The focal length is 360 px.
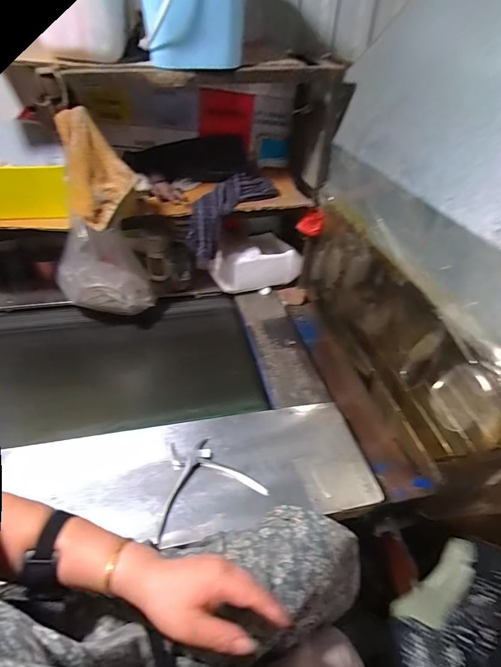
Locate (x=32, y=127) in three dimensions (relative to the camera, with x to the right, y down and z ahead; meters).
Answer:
(-0.495, -0.468, 0.823)

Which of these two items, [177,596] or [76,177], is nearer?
[177,596]

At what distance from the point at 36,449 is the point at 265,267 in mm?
742

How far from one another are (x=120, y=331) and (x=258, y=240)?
508 mm

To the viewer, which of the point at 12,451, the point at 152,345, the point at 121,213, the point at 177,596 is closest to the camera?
the point at 177,596

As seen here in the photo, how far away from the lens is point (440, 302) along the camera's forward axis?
0.61m

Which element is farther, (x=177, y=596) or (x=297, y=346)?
(x=297, y=346)

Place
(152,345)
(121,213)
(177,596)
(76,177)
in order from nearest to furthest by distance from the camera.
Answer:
(177,596)
(76,177)
(121,213)
(152,345)

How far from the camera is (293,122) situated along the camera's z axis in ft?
3.46

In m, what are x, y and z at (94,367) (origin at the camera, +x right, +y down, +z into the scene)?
(-0.403, 0.088, 0.938)

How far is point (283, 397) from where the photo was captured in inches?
31.51

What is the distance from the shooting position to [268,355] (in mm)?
910

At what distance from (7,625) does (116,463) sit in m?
0.41

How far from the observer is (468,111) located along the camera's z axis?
22.89 inches

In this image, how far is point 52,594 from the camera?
0.39 meters

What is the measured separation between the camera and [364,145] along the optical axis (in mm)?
787

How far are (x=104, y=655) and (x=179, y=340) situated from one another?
0.69 metres

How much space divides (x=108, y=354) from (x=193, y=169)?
2.077ft

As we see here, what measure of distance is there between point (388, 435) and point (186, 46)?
37.39 inches

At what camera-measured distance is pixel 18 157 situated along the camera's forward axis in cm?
89.4

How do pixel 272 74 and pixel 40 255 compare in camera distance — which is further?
pixel 40 255

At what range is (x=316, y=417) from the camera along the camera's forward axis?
76.3cm

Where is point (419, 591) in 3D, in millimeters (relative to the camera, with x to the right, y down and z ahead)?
(156, 239, 335)
